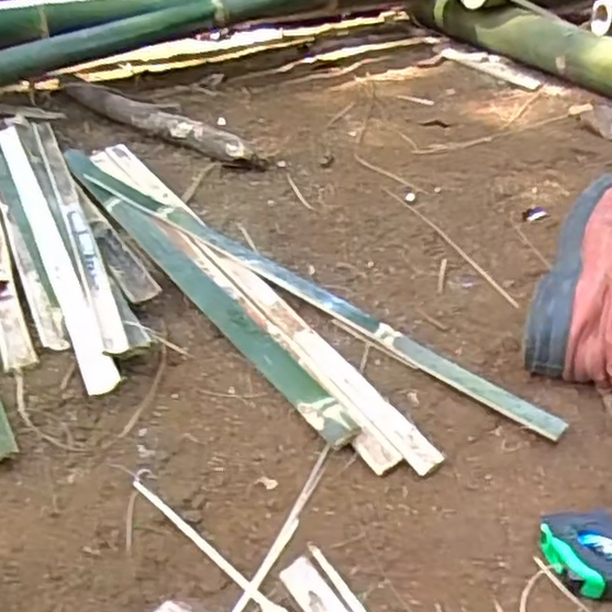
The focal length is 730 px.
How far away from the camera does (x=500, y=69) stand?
1.574 metres

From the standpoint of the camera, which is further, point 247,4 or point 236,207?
point 247,4

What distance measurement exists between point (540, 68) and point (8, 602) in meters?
1.395

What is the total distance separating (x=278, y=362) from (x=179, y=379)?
0.111 meters

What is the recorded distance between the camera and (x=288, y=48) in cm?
181.2

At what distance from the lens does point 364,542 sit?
64.4 centimetres

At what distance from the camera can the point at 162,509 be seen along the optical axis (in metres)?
0.666

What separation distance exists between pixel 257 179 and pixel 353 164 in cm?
17.1

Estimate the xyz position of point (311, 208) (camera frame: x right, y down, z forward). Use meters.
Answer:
(0.008, -0.145, 1.077)

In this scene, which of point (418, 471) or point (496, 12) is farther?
point (496, 12)

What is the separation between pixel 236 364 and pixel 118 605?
0.296 meters

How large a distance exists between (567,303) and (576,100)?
2.515 ft

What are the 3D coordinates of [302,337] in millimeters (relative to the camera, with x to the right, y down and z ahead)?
(-4, 36, 839)

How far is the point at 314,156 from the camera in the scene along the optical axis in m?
1.260

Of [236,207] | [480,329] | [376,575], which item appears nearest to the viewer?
[376,575]

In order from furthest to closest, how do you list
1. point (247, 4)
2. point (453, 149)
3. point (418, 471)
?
point (247, 4) > point (453, 149) > point (418, 471)

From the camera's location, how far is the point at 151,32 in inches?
57.14

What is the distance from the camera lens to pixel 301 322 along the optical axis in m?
0.860

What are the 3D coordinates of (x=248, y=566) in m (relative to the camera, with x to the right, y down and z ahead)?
(-0.049, 0.221, 0.630)

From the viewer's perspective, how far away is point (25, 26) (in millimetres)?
1455

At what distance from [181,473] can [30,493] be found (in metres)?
0.140

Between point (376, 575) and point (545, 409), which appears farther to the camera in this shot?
point (545, 409)

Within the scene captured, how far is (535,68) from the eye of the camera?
153.7cm
